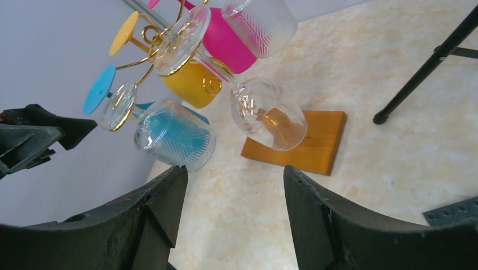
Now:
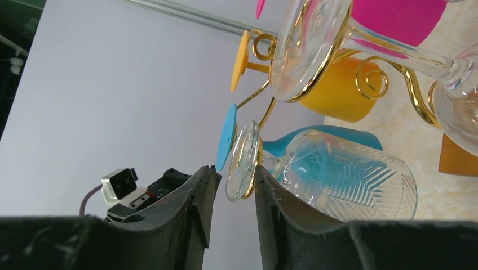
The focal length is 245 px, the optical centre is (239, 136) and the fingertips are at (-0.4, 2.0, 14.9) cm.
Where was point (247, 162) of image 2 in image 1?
[123, 107]
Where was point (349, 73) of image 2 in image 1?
[201, 74]
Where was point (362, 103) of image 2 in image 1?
[205, 97]
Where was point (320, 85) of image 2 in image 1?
[182, 74]
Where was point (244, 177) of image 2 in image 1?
[119, 117]
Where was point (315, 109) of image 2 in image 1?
[175, 92]
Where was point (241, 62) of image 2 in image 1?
[127, 35]
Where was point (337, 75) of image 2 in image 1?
[194, 72]
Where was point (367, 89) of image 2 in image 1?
[209, 87]
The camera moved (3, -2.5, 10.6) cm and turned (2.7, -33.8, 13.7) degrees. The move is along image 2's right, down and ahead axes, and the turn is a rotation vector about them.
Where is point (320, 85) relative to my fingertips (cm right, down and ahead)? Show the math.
In image 1: (182, 74)
Lens distortion: small
With the camera's turn undone = (182, 74) rotated by (-2.7, 33.8, -13.7) degrees = (318, 83)
Shift in x = 318 − 320 = -2 px, too small to triangulate
Depth by eye ≈ 28.3 cm
Right of the camera ≈ 9.5 cm
Down from the camera ≈ -6.0 cm
From the fingertips = (right, down, depth) − fingertips = (9.5, -6.0, 28.3) − (-0.4, 2.0, 14.9) = (9.9, -8.0, 13.4) cm
Between the fingers? no
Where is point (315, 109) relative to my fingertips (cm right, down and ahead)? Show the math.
In image 1: (175, 92)
Lens distortion: small
With the camera's turn undone = (175, 92) rotated by (-2.7, 33.8, -13.7) degrees = (315, 102)
Shift in y = 102 − 109 = -7 px, too small to triangulate
Depth by eye ≈ 31.4 cm
Right of the camera ≈ 9.9 cm
Down from the camera ≈ -3.4 cm
From the fingertips = (right, down, depth) − fingertips = (9.9, -3.4, 31.4) − (-0.4, 2.0, 14.9) = (10.3, -5.4, 16.5) cm
Between the fingers? no
